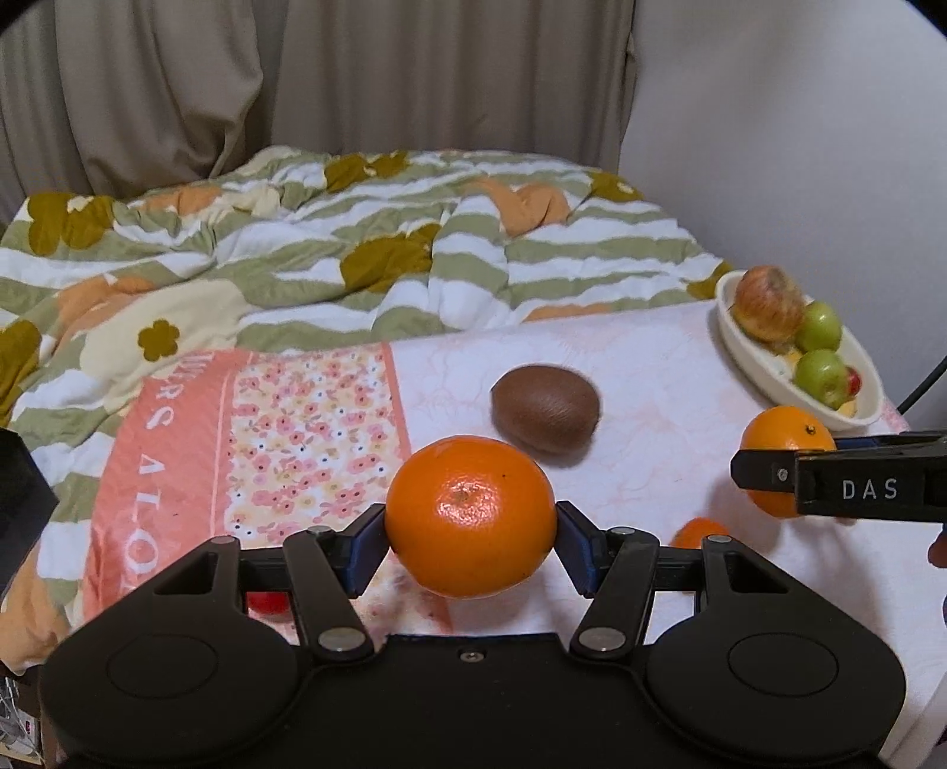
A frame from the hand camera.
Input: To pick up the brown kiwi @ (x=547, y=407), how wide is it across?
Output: 0.06 metres
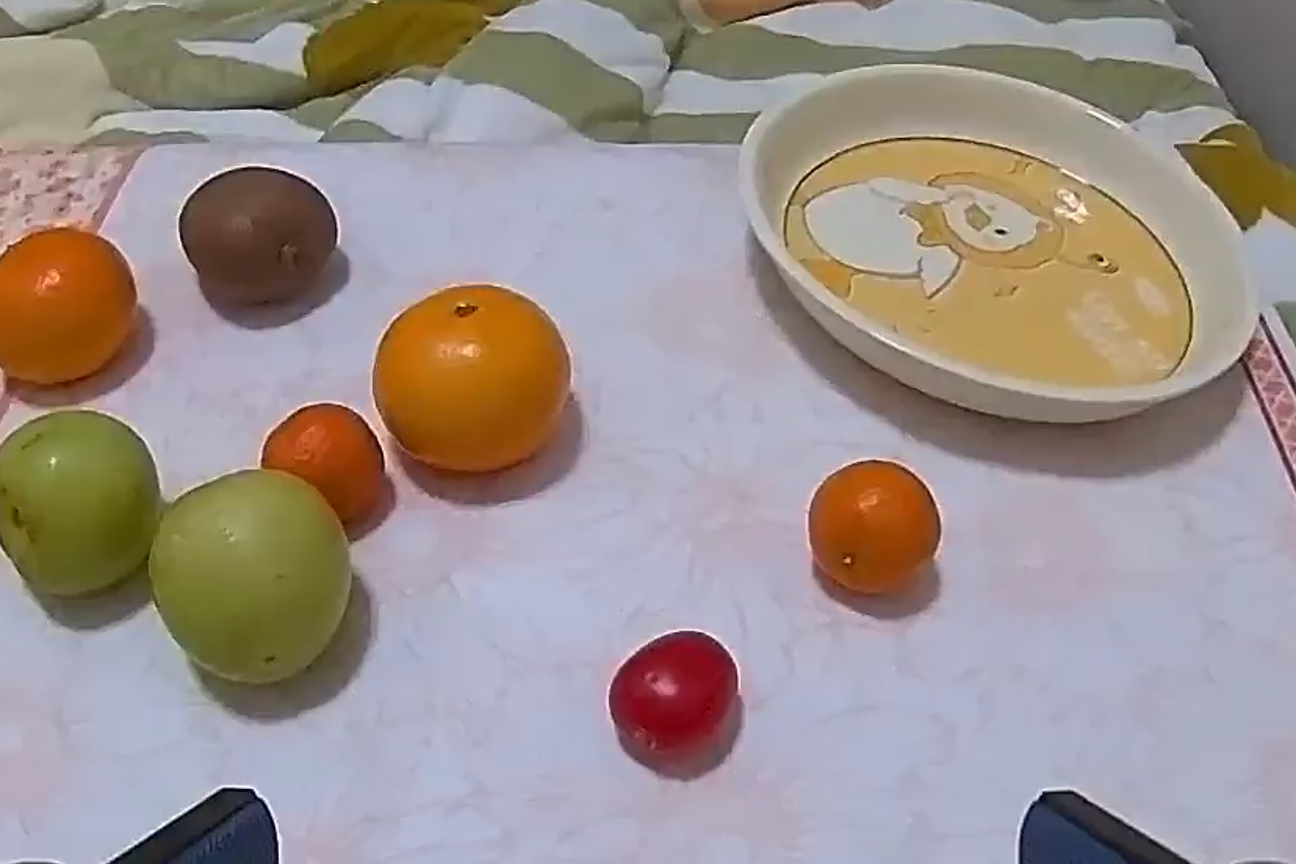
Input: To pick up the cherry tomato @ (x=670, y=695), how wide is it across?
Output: 0.03 metres
